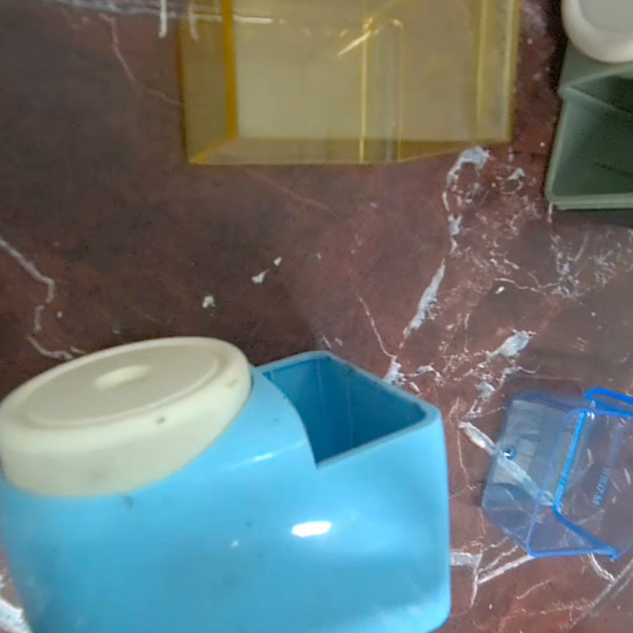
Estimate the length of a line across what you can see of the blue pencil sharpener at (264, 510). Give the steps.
True span ≈ 8.1 cm
Opposite edges: (22, 601), (445, 443)
Span in pixels = √((445 - 22)² + (601 - 443)²) = 452 px
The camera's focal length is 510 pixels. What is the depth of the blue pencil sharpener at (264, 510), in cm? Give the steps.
Depth = focal length · true span / span in pixels = 510 · 8.1 / 452 = 9.1 cm
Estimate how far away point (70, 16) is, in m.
0.11
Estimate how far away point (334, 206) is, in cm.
14.1
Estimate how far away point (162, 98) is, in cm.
11.7
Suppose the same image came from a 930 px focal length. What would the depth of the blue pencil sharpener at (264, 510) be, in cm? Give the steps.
Depth = focal length · true span / span in pixels = 930 · 8.1 / 452 = 16.7 cm
